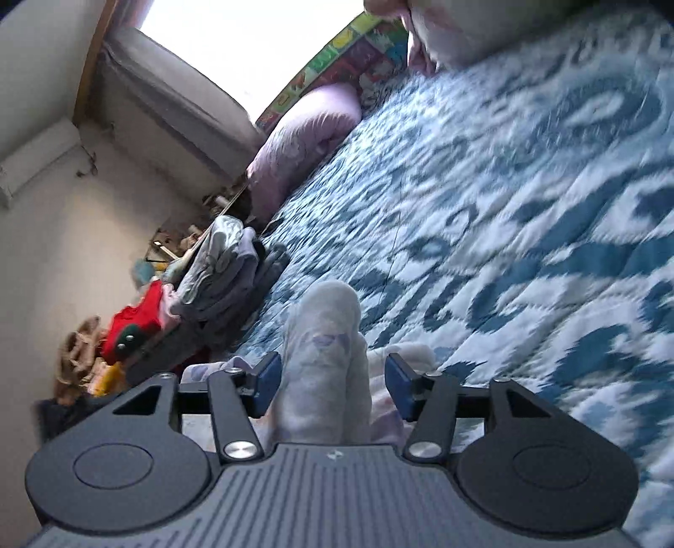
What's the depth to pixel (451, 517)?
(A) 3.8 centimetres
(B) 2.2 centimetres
(A)
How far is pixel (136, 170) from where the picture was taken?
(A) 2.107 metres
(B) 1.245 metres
(A)
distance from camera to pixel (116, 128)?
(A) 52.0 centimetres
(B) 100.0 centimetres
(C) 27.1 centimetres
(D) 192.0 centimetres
(D)
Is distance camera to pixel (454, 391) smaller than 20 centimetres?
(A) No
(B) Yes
(B)
